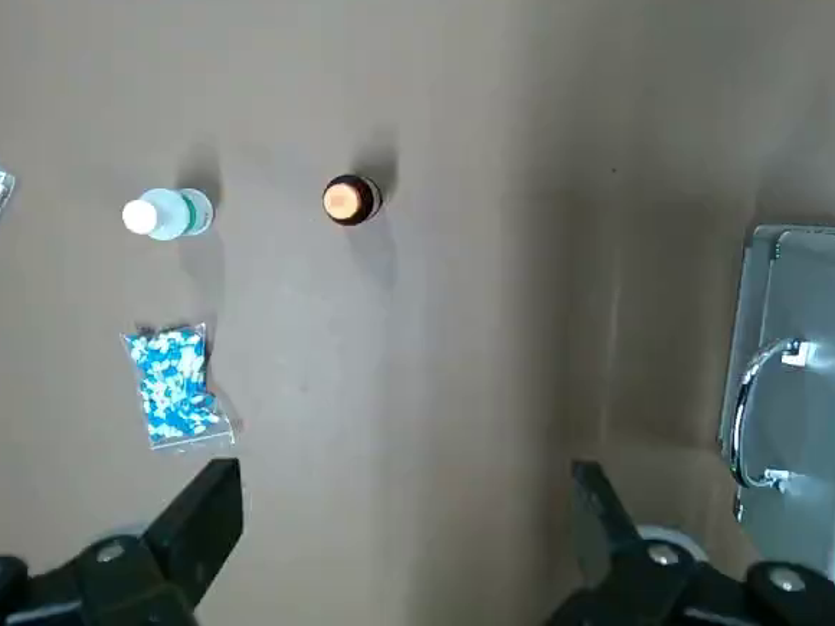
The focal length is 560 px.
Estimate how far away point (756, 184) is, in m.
0.55
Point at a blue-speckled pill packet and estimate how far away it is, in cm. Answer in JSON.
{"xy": [184, 418], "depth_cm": 59.0}
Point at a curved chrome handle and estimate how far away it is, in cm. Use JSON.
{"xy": [789, 348], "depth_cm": 38.5}
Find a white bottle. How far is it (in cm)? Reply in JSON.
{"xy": [163, 215], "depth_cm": 47.5}
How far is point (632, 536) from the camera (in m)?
0.10
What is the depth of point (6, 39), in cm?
53.3
